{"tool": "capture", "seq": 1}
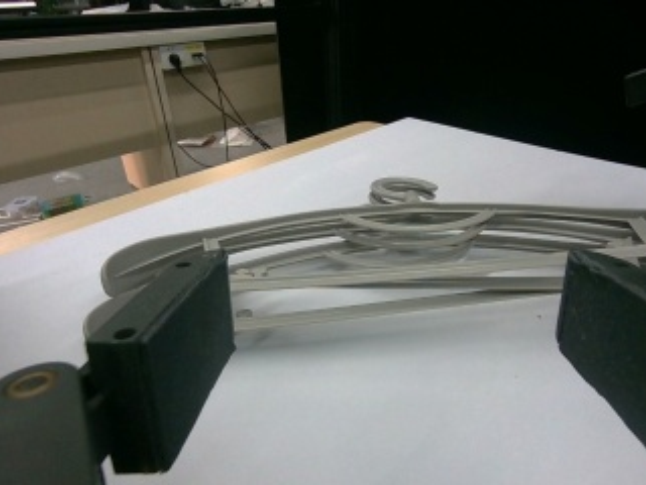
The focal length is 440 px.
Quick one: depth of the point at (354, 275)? approx. 28.1cm
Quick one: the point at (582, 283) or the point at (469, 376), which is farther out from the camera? the point at (469, 376)
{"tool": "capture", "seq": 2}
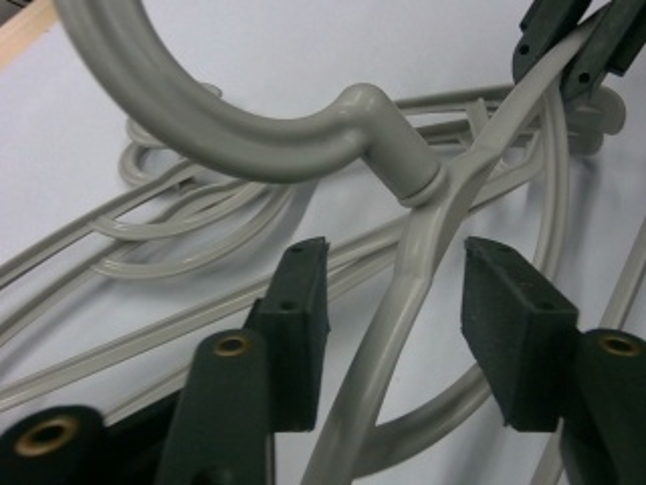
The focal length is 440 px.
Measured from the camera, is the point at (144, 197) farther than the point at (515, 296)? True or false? true
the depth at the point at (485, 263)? approx. 8.7cm
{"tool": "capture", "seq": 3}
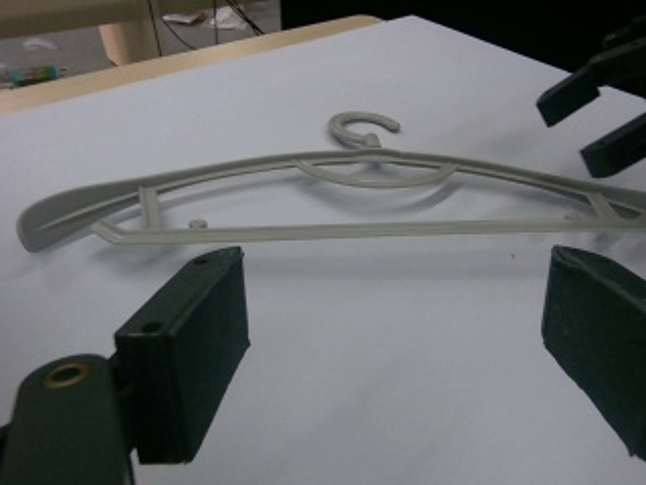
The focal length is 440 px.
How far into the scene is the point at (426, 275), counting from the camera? approx. 26.3cm
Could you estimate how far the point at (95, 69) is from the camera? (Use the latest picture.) approx. 189.0cm
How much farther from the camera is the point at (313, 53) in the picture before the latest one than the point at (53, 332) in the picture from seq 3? 11.3cm
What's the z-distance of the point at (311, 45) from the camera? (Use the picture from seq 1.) approx. 145.0cm
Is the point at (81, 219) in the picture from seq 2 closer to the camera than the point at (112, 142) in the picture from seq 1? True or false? true
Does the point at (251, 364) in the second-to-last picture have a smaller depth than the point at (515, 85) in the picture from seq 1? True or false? true
